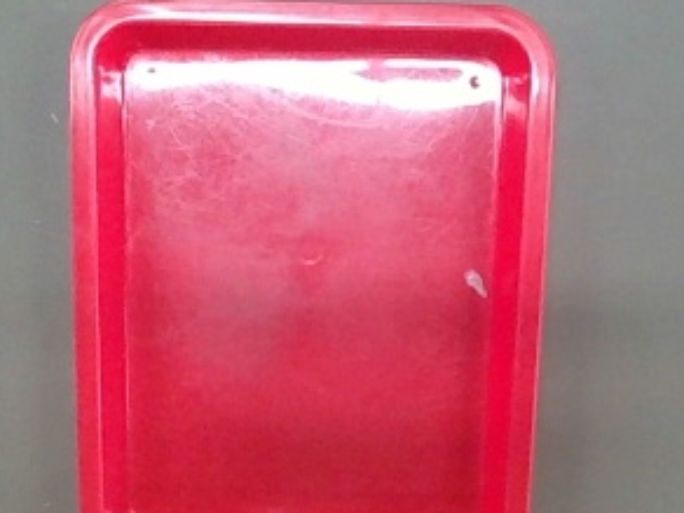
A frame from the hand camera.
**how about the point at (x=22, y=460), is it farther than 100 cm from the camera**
Nope

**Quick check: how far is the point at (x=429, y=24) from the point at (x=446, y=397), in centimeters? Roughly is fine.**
22

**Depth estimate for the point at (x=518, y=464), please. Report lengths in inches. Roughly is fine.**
21

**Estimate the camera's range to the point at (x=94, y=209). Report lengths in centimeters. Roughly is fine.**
50

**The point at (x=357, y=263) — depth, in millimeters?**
536

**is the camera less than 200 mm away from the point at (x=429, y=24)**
Nope

